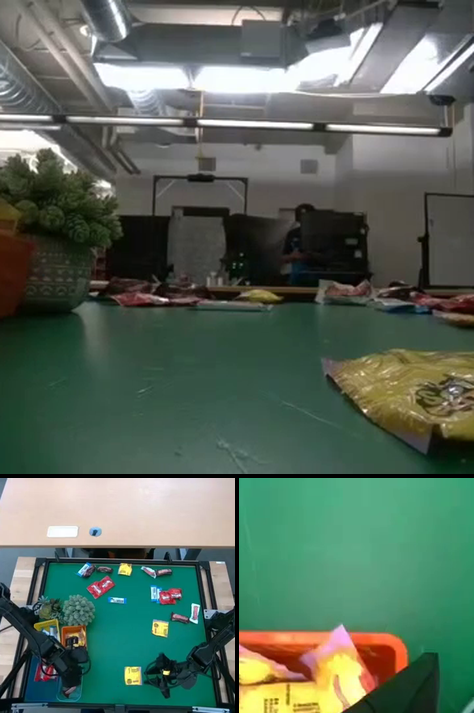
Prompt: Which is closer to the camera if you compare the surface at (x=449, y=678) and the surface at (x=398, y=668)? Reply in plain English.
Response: Checking the surface at (x=449, y=678) against the surface at (x=398, y=668), the one with less depth is the surface at (x=398, y=668).

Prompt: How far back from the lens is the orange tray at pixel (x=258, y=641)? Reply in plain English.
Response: The distance between the camera and the orange tray at pixel (x=258, y=641) comes out to 162 millimetres.

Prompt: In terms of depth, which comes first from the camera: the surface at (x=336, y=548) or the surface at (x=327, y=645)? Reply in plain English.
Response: From the camera's viewpoint, the closer of the surface at (x=336, y=548) and the surface at (x=327, y=645) is the surface at (x=327, y=645).

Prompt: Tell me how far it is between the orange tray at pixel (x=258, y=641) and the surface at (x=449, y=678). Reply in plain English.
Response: In the real scene, the orange tray at pixel (x=258, y=641) and the surface at (x=449, y=678) are separated by 103 millimetres, point to point.

